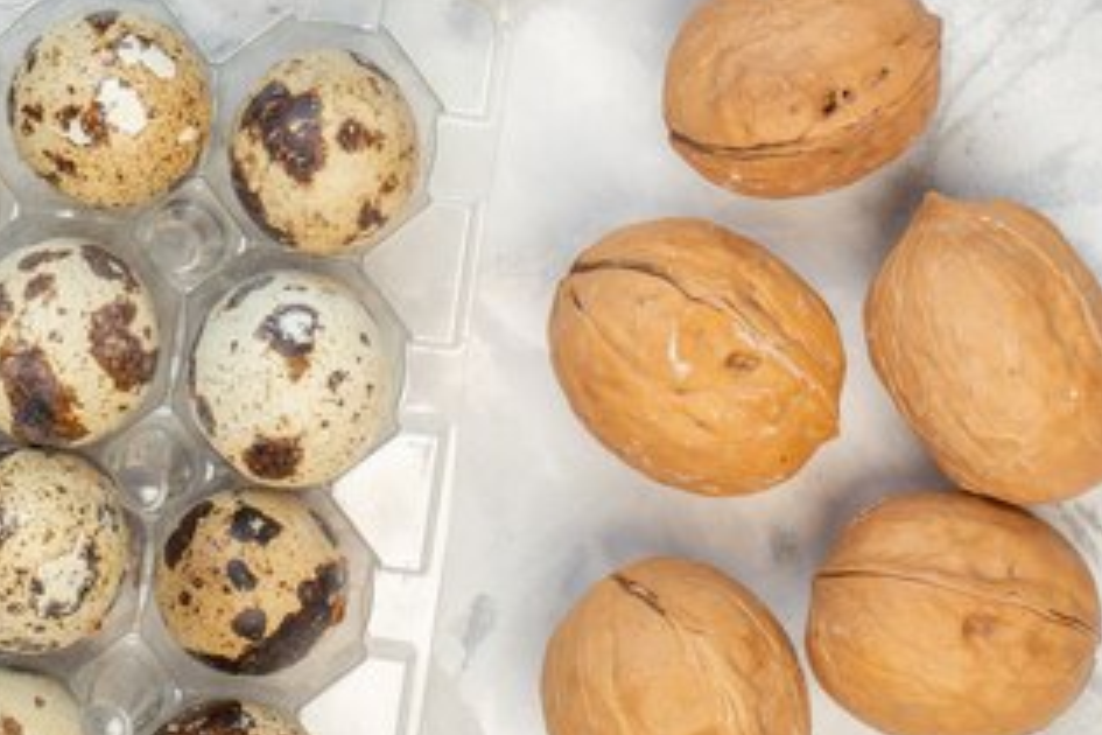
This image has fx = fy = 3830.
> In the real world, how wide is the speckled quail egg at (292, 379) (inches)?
Looks like 1.0 inches.
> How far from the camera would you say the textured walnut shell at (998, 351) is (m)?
Somewhere near 0.470 metres.
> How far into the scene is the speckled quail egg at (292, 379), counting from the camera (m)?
Estimated at 0.470 metres.
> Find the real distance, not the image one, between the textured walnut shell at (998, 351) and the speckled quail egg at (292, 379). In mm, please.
87 millimetres
